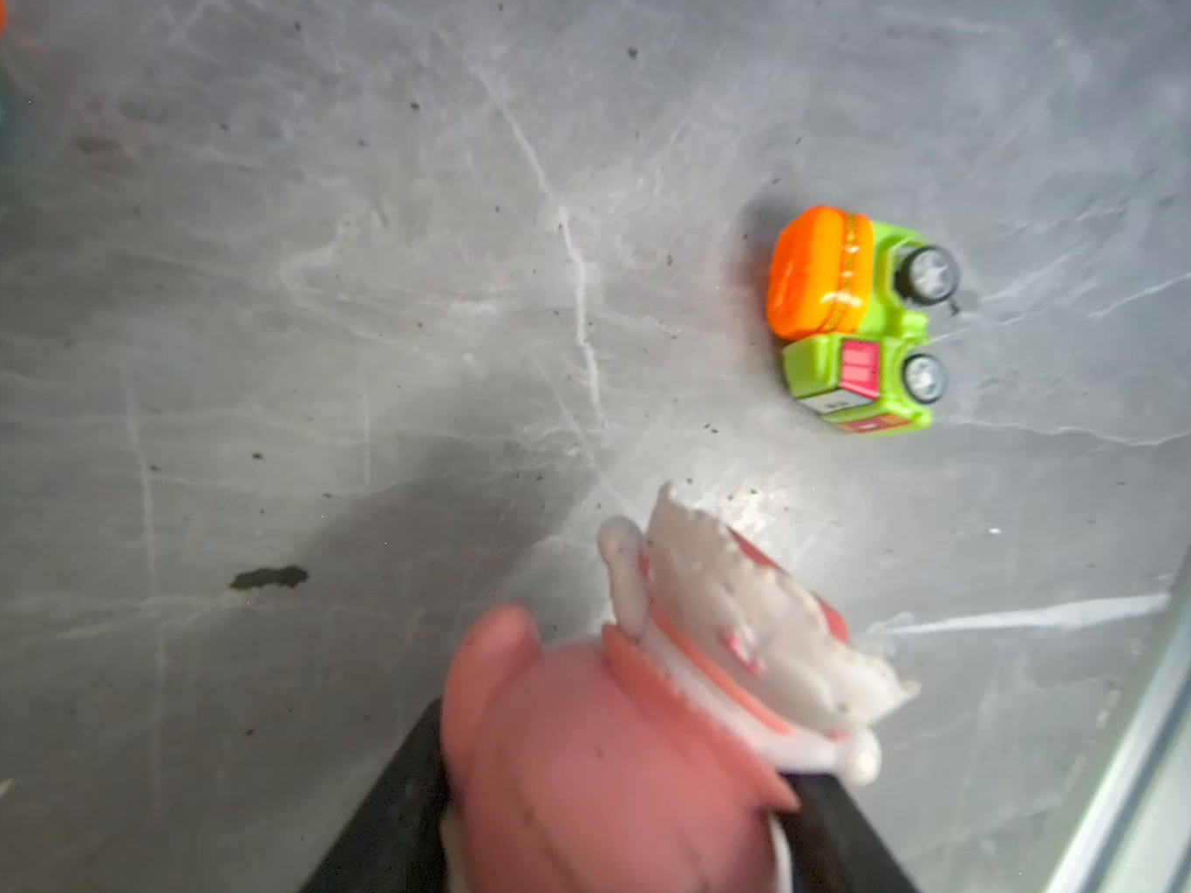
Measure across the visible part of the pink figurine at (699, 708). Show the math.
Real size ≈ 5.8 cm
Edges: (442, 708), (893, 708)
Size in the image = 893 - 442 = 451 px
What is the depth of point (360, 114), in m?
0.133
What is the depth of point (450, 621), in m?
0.128
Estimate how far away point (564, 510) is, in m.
0.137
